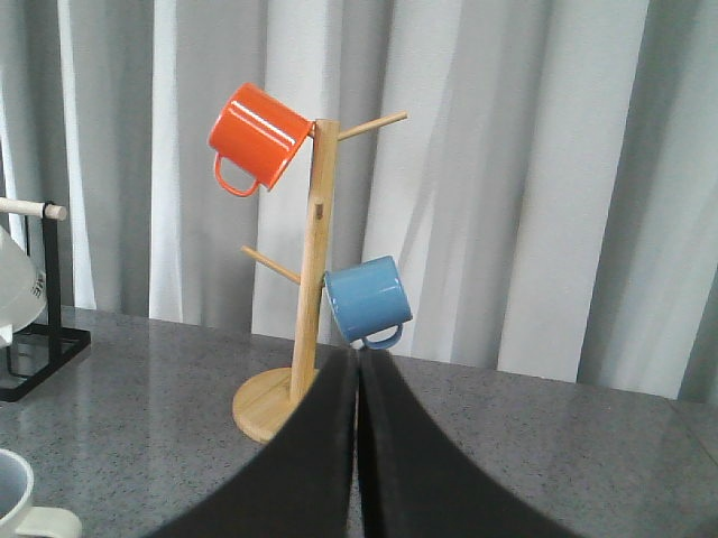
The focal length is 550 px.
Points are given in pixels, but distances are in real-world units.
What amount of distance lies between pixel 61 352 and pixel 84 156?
9.46 inches

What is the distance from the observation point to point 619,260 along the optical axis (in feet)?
2.083

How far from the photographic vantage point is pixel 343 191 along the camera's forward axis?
671mm

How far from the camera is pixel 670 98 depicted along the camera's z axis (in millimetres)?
573

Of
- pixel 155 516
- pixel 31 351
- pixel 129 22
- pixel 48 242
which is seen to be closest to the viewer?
pixel 155 516

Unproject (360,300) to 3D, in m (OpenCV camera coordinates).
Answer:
(-0.002, 0.039, 0.496)

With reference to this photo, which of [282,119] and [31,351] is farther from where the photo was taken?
[31,351]

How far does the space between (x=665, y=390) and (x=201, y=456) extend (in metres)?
0.540

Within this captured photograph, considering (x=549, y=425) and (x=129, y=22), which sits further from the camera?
(x=129, y=22)

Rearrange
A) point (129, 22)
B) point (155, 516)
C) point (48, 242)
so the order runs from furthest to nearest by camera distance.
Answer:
point (129, 22) → point (48, 242) → point (155, 516)

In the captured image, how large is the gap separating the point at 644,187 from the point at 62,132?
69.4 centimetres

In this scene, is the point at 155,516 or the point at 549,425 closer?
the point at 155,516

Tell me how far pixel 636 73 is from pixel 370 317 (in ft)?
1.238

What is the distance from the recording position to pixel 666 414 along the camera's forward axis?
63.1 cm

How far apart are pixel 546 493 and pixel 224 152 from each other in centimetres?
41.0

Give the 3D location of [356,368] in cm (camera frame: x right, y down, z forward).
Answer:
(-0.1, 2.1, 10.2)

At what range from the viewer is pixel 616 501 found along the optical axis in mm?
482

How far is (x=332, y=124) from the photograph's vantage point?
18.78 inches

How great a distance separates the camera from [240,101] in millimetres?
473

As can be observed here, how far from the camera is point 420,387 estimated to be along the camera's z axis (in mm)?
630

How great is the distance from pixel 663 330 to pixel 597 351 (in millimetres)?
77

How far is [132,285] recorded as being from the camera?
0.747 m

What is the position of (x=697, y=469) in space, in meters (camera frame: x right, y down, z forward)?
(0.325, 0.206, 0.538)
